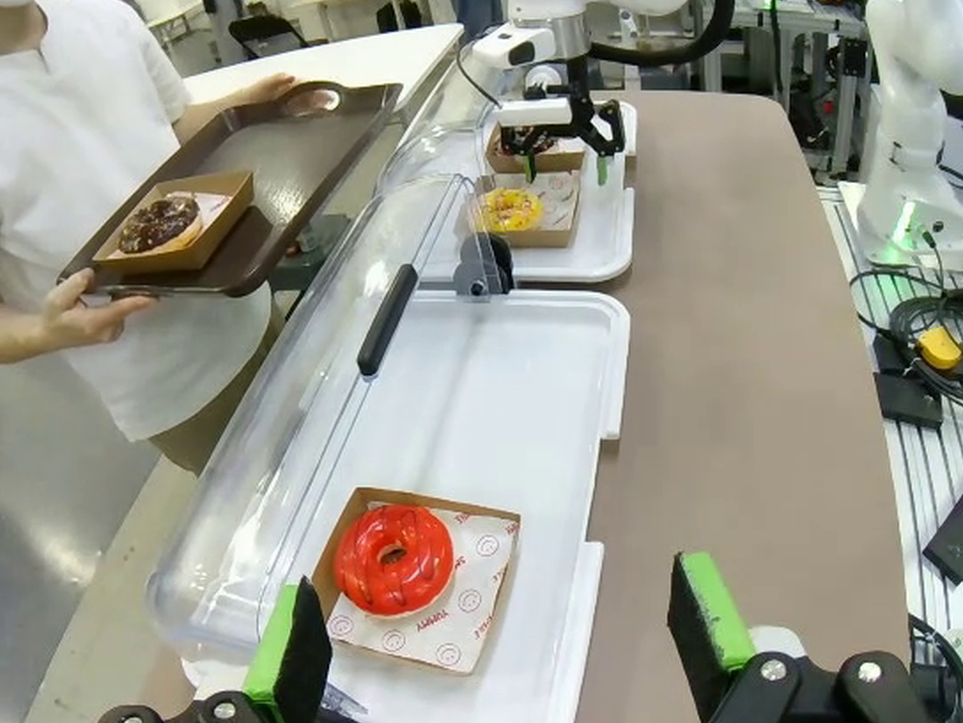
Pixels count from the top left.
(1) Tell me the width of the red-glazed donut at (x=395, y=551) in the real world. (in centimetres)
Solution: 8.9 cm
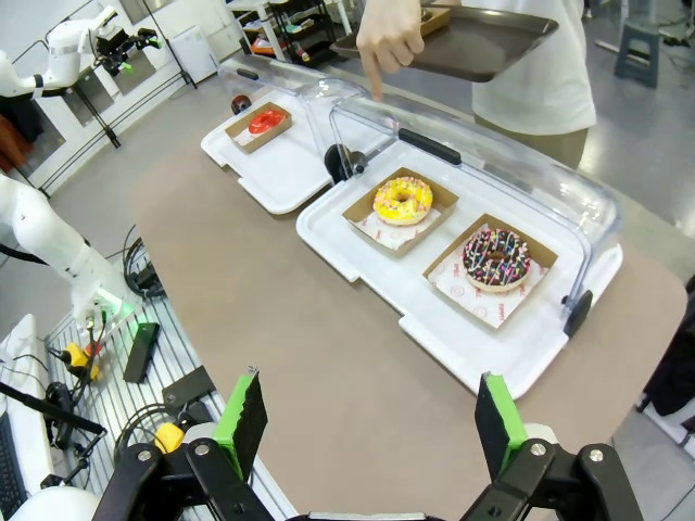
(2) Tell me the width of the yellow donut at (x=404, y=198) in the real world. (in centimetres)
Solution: 9.2 cm
